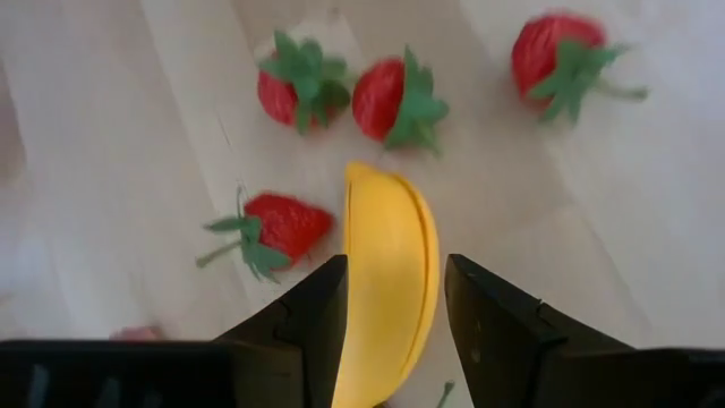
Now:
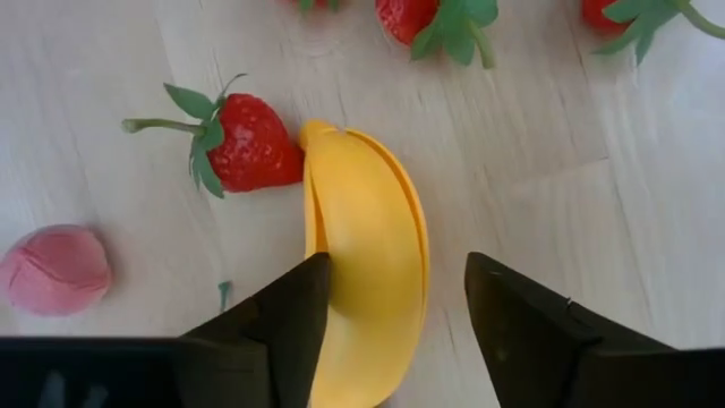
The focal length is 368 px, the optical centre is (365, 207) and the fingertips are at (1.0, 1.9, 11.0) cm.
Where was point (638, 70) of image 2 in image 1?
[577, 131]
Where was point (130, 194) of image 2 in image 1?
[183, 296]
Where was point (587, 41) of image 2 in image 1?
[530, 114]
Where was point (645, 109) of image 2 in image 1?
[594, 160]
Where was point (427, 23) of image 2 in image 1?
[391, 125]
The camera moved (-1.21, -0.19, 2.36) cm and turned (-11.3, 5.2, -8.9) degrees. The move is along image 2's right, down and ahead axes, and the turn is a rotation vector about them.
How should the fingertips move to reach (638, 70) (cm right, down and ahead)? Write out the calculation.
Match in image 1: (577, 131)
Lens distortion: small
Without the rotation = (577, 131) rotated by (11.3, -5.2, 8.9) degrees = (559, 90)
Disparity in x = 559 − 638 = -79 px
Pixels from centre = 559 − 365 = 194 px
Depth = (focal length × move right − pixels from centre × move ahead) ÷ disparity = (368 × (-1.21) − 194 × 2.36) ÷ (-79) = (-445.28 − 457.84) ÷ (-79) = -903.12 ÷ (-79) = 11.4 cm
Right of the camera ≈ 8.6 cm
Down from the camera ≈ -4.3 cm
From the fingertips = (right, down, depth) − fingertips = (8.6, -4.3, 11.4) − (1.0, 1.9, 11.0) = (7.6, -6.2, 0.4) cm
Between the fingers? no
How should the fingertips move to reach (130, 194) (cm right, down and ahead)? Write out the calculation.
Match in image 1: (183, 296)
Lens distortion: small
Without the rotation = (183, 296) rotated by (11.3, -5.2, 8.9) degrees = (137, 192)
Disparity in x = 137 − 130 = 7 px, too small to triangulate
Depth ≈ 14.1 cm
Right of the camera = (x − centre x) × depth ÷ focal length = (130 − 365) × 14.1 ÷ 368 = -9.0 cm
Down from the camera = (y − centre y) × depth ÷ focal length = (194 − 207) × 14.1 ÷ 368 = -0.5 cm
From the fingertips = (right, down, depth) − fingertips = (-9.0, -0.5, 14.1) − (1.0, 1.9, 11.0) = (-10.0, -2.4, 3.1) cm
Between the fingers? no
